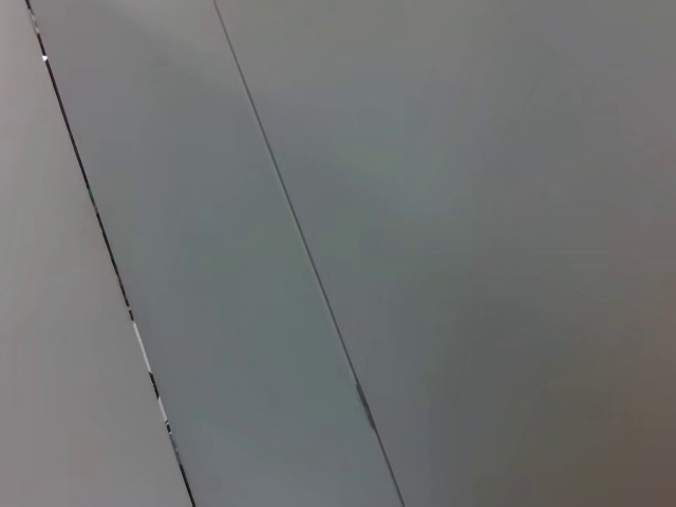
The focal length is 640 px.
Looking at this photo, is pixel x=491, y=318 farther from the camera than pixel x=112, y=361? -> No
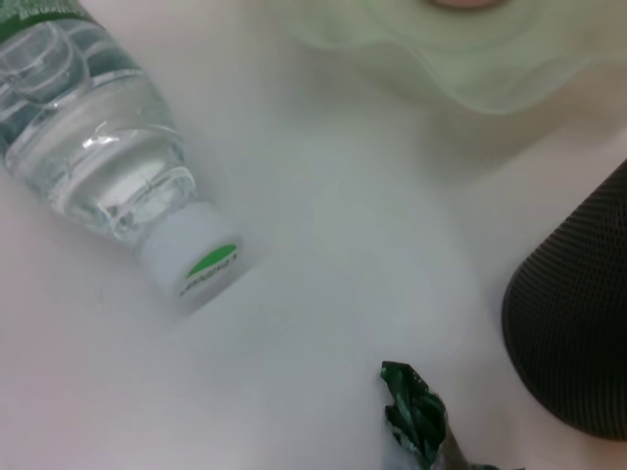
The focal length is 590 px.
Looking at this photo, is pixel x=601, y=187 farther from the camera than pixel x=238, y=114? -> No
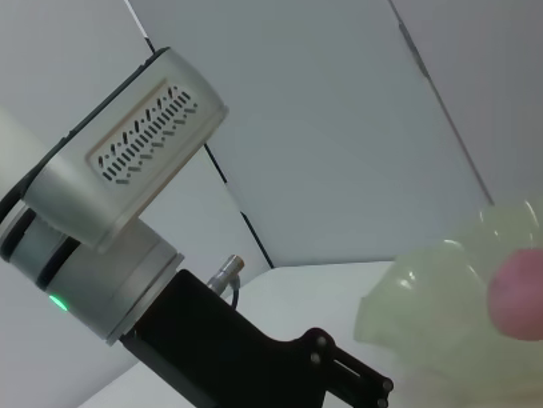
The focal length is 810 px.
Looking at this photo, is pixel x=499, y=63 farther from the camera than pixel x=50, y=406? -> No
